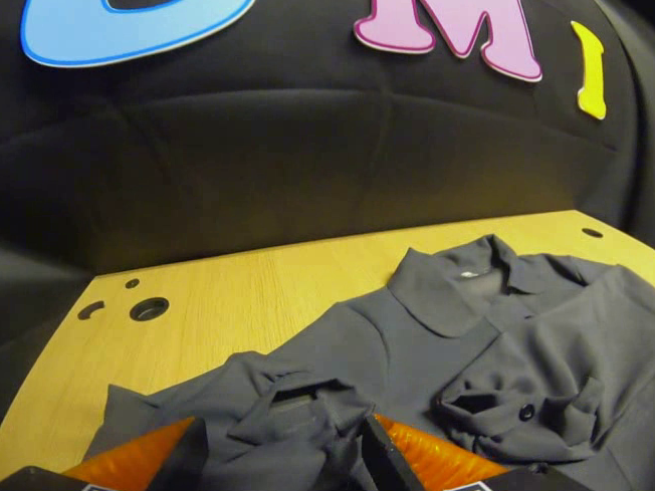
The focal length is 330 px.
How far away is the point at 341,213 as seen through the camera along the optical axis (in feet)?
1.61

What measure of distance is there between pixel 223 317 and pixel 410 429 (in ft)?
0.84

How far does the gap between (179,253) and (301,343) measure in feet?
0.89

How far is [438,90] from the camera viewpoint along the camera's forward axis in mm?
395

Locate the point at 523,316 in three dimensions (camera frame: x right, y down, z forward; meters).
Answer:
(0.229, 0.083, 0.312)

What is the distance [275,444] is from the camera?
0.529 ft

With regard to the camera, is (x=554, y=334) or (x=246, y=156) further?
(x=246, y=156)

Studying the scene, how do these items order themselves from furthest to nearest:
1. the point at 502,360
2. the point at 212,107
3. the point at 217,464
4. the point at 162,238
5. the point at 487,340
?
the point at 162,238, the point at 212,107, the point at 487,340, the point at 502,360, the point at 217,464

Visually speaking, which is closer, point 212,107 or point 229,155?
point 212,107

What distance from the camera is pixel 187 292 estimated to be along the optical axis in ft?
1.23

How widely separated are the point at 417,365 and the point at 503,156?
0.45m

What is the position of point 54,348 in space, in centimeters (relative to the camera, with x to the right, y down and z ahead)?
(-31.0, 12.7, 25.2)

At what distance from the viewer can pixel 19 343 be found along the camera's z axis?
0.32 metres

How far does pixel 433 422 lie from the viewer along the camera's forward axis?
0.638 ft

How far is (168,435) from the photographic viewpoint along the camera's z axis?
0.337ft

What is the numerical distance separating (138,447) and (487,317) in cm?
34.3

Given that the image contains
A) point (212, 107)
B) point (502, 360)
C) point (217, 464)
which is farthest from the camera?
point (212, 107)

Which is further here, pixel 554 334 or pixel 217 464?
pixel 554 334

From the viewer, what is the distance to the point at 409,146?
1.458 ft

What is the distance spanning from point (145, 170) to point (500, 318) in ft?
1.52

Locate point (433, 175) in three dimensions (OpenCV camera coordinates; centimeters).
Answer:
(17.3, -13.1, 49.1)

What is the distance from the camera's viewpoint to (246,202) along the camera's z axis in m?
0.43

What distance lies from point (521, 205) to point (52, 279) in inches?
35.09
